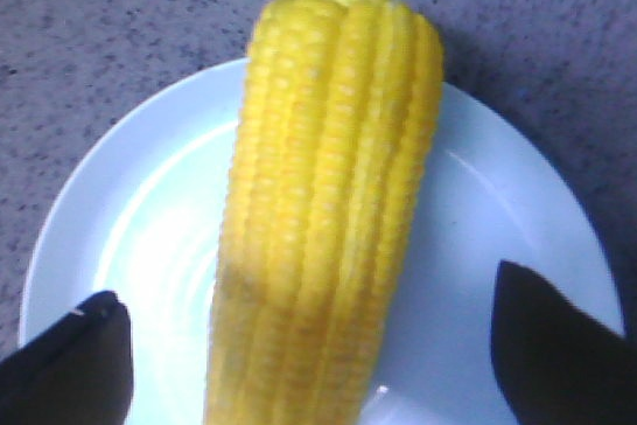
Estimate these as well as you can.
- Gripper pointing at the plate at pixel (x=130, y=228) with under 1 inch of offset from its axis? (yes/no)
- No
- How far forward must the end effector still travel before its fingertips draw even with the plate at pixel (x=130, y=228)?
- 7.9 centimetres forward.
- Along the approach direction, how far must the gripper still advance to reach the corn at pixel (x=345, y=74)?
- Around 3.6 centimetres to go.
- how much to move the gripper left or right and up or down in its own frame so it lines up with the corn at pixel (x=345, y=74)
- You'd move 0.6 centimetres right and 4.5 centimetres up.
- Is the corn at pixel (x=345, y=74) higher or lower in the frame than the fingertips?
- The corn at pixel (x=345, y=74) is higher in the frame.
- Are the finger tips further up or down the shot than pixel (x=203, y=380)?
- In the shot, the finger tips appear further up.
